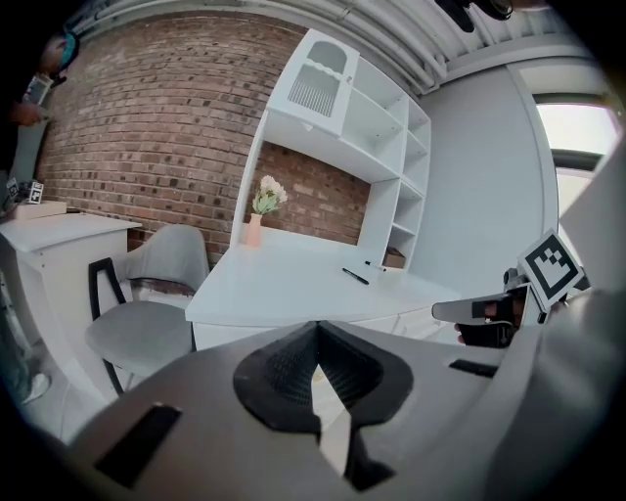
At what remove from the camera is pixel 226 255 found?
0.386 metres

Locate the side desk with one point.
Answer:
[58, 230]

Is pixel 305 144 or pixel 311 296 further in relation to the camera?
pixel 305 144

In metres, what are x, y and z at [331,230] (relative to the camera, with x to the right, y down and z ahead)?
(0.108, -0.117, 0.944)

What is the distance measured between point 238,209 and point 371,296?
0.475 m

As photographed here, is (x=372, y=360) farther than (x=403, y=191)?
No

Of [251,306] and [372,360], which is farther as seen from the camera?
[251,306]

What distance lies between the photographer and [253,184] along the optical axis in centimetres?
71.0

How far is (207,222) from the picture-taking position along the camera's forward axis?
2.181 feet

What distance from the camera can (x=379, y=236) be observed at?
0.790 m

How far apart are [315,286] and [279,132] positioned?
65.0cm

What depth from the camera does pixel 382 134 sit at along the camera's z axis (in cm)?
76.3

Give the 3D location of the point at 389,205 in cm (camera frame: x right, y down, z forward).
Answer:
(41.2, -23.3, 74.3)

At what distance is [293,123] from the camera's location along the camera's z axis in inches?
18.41

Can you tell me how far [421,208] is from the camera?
32.25 inches

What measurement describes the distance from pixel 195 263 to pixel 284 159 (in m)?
0.694

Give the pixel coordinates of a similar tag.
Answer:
(36, 189)

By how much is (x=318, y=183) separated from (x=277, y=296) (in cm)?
76.8

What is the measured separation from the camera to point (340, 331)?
0.086 m
